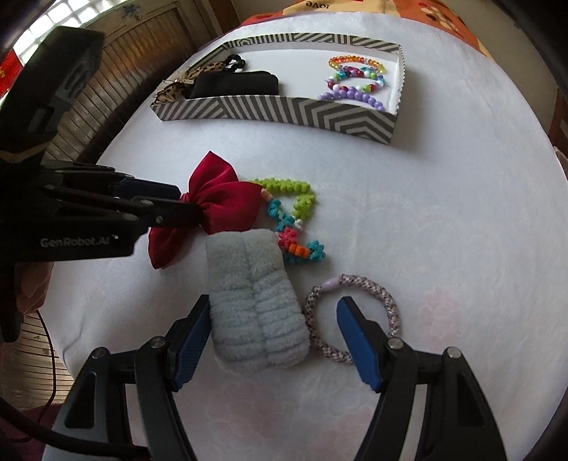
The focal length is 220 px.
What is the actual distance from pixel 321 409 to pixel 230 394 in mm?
61

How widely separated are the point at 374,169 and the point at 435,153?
0.246ft

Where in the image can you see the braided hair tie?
(387, 302)

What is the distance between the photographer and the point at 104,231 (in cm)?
7.1

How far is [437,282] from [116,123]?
65.6cm

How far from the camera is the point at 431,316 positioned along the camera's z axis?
10.9 centimetres

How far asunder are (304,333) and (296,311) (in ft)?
0.040

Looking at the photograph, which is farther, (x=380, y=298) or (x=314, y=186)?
(x=314, y=186)

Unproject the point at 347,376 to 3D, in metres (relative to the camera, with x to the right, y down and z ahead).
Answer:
(0.045, 0.082, 0.110)

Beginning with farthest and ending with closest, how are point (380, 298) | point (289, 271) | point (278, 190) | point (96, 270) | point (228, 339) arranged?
point (96, 270) → point (278, 190) → point (289, 271) → point (380, 298) → point (228, 339)

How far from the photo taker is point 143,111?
31.9 centimetres

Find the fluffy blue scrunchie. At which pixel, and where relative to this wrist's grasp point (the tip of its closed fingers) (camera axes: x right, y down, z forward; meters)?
(256, 305), offset (-0.010, -0.005, -0.023)

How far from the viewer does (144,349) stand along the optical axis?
6.7 centimetres

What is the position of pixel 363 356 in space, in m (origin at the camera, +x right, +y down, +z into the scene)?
(0.037, 0.047, 0.075)

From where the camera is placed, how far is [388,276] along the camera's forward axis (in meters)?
0.127

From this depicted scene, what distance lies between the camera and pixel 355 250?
13.8 centimetres

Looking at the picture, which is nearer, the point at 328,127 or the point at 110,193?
the point at 110,193

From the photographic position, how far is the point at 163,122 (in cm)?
27.1

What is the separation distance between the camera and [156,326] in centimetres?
14.9
